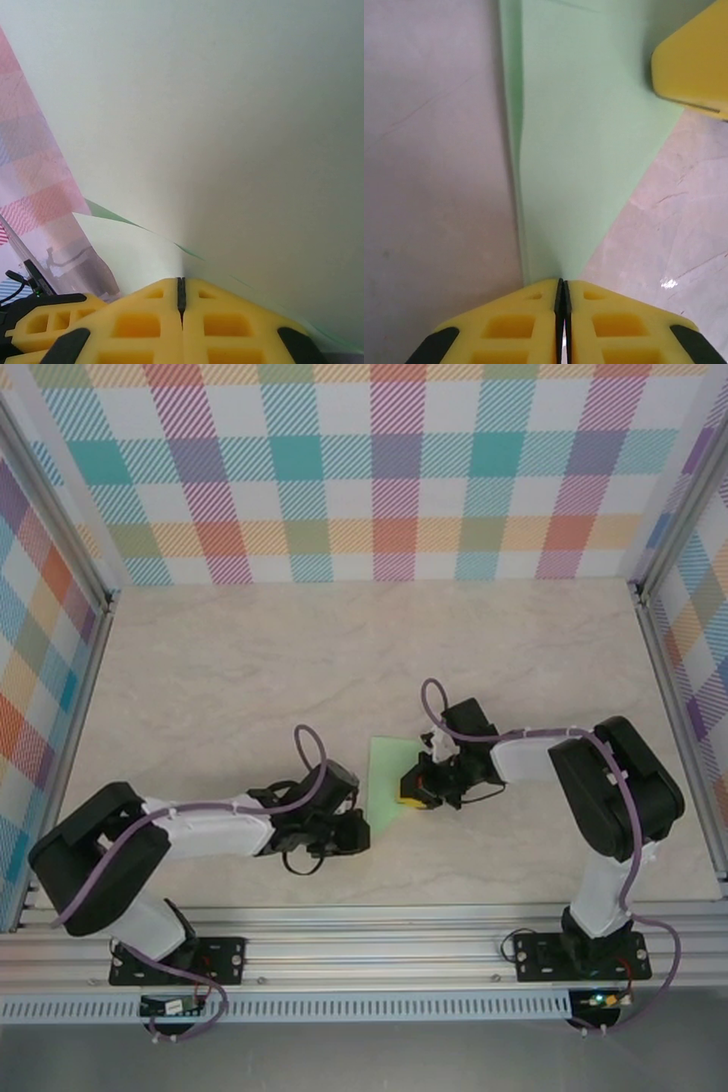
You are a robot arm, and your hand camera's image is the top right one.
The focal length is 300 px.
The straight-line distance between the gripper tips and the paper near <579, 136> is 49 millimeters.
